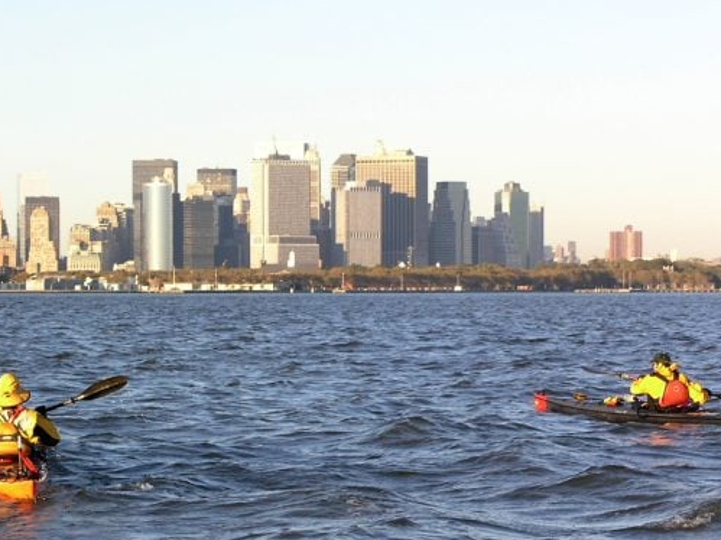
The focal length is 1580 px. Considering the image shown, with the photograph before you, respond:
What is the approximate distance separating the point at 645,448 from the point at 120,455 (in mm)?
10646

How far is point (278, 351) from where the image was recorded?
249 feet

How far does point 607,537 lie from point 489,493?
4.61 m

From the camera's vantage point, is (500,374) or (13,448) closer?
(13,448)

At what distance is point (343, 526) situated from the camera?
22.9m

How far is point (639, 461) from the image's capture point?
3024 cm

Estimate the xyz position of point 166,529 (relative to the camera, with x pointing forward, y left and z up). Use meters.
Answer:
(22.82, 2.78, -3.72)

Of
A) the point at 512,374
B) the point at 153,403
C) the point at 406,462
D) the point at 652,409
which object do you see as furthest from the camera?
the point at 512,374

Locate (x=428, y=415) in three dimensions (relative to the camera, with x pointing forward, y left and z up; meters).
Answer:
(39.85, -1.71, -3.65)

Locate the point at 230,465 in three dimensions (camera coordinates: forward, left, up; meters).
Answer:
(29.85, 2.44, -3.68)

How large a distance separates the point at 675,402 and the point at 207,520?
16.3 meters

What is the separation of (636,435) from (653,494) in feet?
30.4

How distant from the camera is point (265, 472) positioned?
28.8m

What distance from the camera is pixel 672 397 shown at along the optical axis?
3663 centimetres

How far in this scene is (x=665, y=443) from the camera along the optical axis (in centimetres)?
3343

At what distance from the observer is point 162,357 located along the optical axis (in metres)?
70.5

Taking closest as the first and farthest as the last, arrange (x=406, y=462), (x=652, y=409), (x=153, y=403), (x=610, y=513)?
(x=610, y=513) < (x=406, y=462) < (x=652, y=409) < (x=153, y=403)

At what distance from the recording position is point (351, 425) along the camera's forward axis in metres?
37.7

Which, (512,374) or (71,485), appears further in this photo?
(512,374)

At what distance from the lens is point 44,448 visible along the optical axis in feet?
90.2

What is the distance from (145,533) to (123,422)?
16.4 metres

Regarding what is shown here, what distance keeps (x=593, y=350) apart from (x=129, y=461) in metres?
48.6
